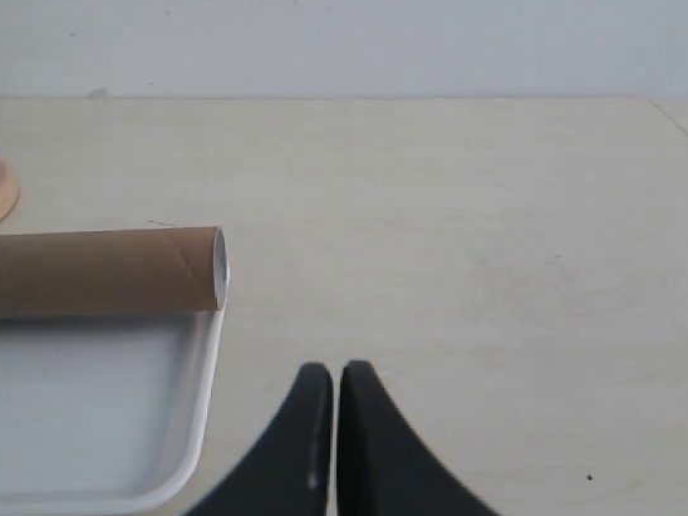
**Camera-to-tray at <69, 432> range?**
Roughly 321 millimeters.

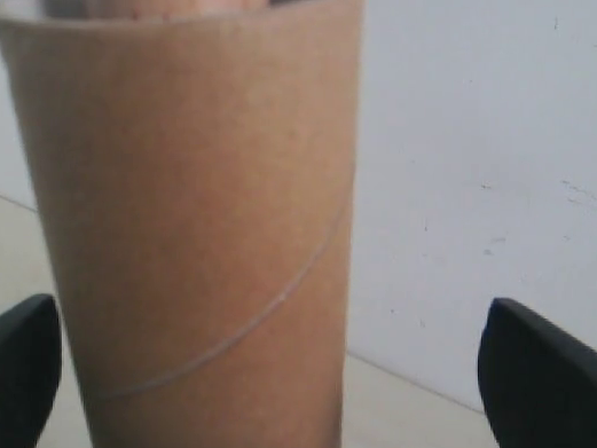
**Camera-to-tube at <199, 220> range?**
Roughly 67 millimeters.

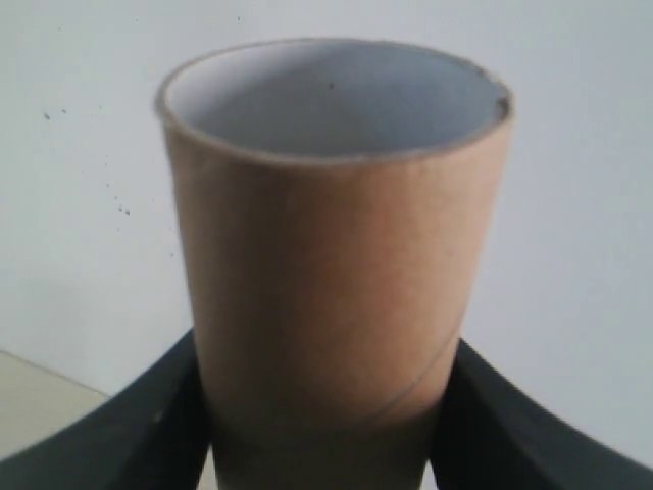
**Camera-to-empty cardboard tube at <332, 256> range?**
Roughly 65 millimeters.

